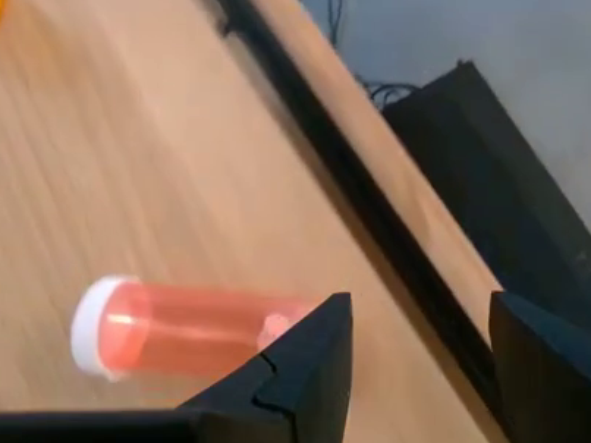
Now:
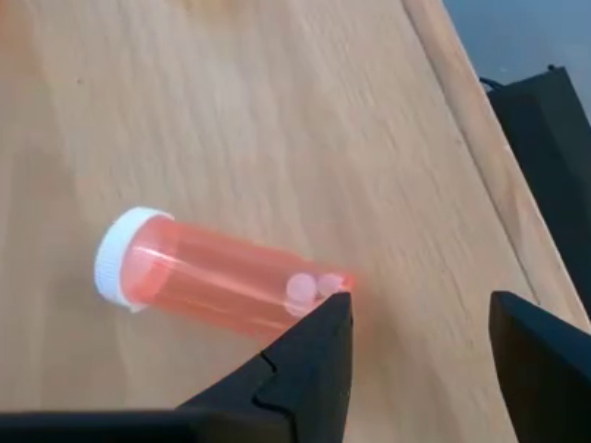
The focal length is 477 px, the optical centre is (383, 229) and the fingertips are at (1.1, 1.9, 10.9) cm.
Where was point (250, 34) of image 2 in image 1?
[89, 100]
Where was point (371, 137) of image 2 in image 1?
[238, 176]
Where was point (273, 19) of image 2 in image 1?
[110, 82]
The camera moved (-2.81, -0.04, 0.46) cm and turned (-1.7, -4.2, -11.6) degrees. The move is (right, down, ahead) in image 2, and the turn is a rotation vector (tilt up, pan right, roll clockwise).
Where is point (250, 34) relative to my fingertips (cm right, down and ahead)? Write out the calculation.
In image 1: (89, 100)
Lens distortion: small
Without the rotation = (89, 100) rotated by (1.7, 4.2, 11.6) degrees = (164, 38)
Shift in x = 164 - 250 = -86 px
Pixels from centre = 164 - 383 = -219 px
Depth = (focal length × move right - pixels from centre × move ahead) / shift = (477 × (-2.81) - (-219) × 0.46) / (-86) = (-1340.37 - (-100.74)) / (-86) = -1239.63 / (-86) = 14.4 cm
Right of the camera = (x - centre x) × depth / focal length = (250 - 383) × 14.4 / 477 = -4.0 cm
Down from the camera = (y - centre y) × depth / focal length = (34 - 229) × 14.4 / 477 = -5.9 cm
From the fingertips = (right, down, depth) - fingertips = (-4.0, -5.9, 14.4) - (1.1, 1.9, 10.9) = (-5.1, -7.8, 3.5) cm
Between the fingers? no
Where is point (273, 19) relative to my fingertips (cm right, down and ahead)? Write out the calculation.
In image 1: (110, 82)
Lens distortion: small
Without the rotation = (110, 82) rotated by (1.7, 4.2, 11.6) degrees = (187, 25)
Shift in x = 187 - 273 = -86 px
Pixels from centre = 187 - 383 = -196 px
Depth = (focal length × move right - pixels from centre × move ahead) / shift = (477 × (-2.81) - (-196) × 0.46) / (-86) = (-1340.37 - (-90.16)) / (-86) = -1250.21 / (-86) = 14.5 cm
Right of the camera = (x - centre x) × depth / focal length = (273 - 383) × 14.5 / 477 = -3.3 cm
Down from the camera = (y - centre y) × depth / focal length = (19 - 229) × 14.5 / 477 = -6.4 cm
From the fingertips = (right, down, depth) - fingertips = (-3.3, -6.4, 14.5) - (1.1, 1.9, 10.9) = (-4.4, -8.3, 3.6) cm
Between the fingers? no
